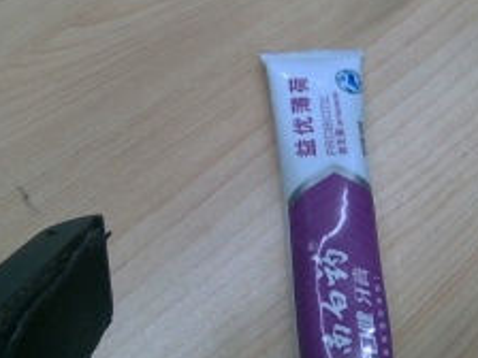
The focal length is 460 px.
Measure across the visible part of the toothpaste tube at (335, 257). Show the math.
Physical size ≈ 3.1 cm
Opposite edges: (293, 262), (378, 253)
Size in the image = sqrt((378 - 293)^2 + (262 - 253)^2) = 85 px
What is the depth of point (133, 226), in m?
0.20
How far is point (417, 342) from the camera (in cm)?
17.7
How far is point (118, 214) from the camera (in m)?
0.20
